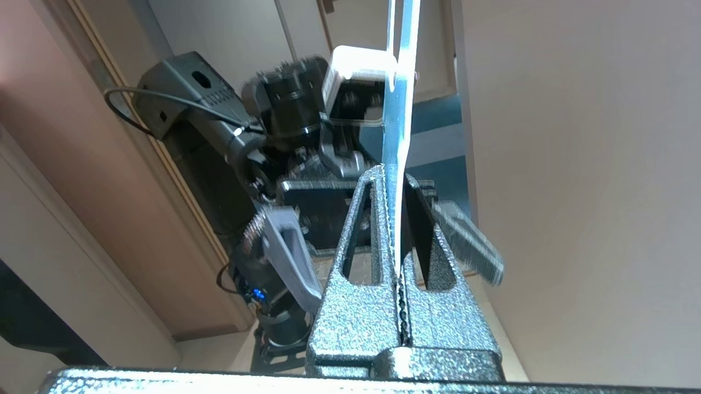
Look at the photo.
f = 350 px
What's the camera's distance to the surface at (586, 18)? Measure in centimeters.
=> 40.0 centimeters
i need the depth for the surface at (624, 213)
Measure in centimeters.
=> 42.1 centimeters
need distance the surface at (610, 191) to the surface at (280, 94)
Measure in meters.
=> 0.418 meters
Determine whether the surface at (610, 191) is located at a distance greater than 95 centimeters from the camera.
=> no
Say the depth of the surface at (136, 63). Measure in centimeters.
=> 85.4 centimeters
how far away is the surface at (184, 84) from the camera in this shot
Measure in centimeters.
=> 38.2 centimeters
